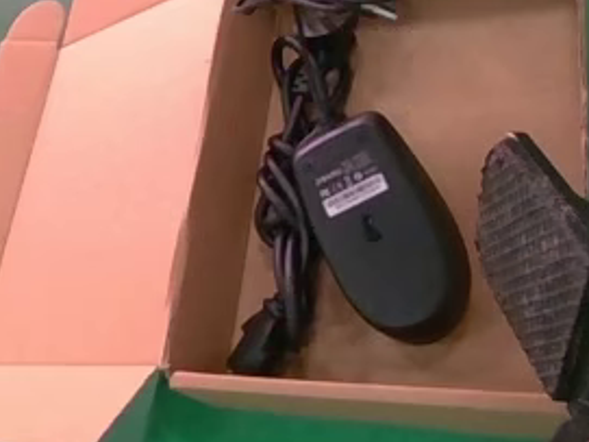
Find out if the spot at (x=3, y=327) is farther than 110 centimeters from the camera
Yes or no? no
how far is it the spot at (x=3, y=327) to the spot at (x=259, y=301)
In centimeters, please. 17 centimeters
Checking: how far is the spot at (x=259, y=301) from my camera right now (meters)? 0.52 meters
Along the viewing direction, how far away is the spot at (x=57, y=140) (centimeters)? 61 centimeters
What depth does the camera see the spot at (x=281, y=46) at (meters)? 0.56 meters
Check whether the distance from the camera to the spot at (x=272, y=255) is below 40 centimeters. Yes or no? no
